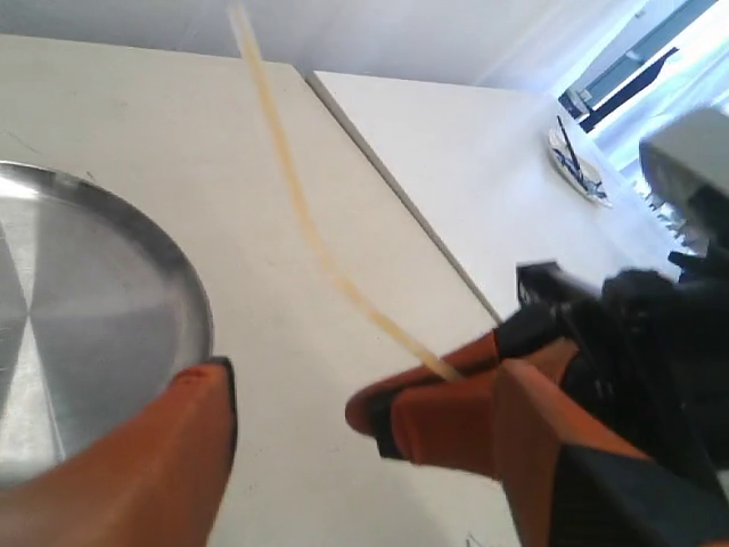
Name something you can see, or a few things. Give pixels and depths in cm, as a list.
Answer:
- thin pale yellow stick [291, 188]: 69.6 cm
- steel plate [104, 309]: 42.6 cm

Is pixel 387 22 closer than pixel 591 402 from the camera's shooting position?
No

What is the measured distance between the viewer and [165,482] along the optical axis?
8.1 centimetres

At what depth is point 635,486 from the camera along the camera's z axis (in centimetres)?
7.3

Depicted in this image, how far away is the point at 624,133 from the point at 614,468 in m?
3.957

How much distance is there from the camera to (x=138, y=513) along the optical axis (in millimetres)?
71

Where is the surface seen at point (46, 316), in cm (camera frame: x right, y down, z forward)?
(-22.2, 4.8, 39.5)

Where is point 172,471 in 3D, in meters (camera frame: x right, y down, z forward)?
(-0.028, 0.033, 0.084)

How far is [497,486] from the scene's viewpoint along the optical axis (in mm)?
603

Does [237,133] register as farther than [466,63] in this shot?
No

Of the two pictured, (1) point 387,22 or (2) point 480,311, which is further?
(1) point 387,22

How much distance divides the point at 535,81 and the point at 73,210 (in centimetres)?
175.7

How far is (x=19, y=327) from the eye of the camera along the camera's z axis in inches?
14.91

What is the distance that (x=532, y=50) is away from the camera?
1629 millimetres

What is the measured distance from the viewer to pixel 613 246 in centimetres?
152.0

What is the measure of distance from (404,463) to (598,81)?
15.524 feet

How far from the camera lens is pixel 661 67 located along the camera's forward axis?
359.8cm

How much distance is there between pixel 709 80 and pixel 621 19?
1953 mm
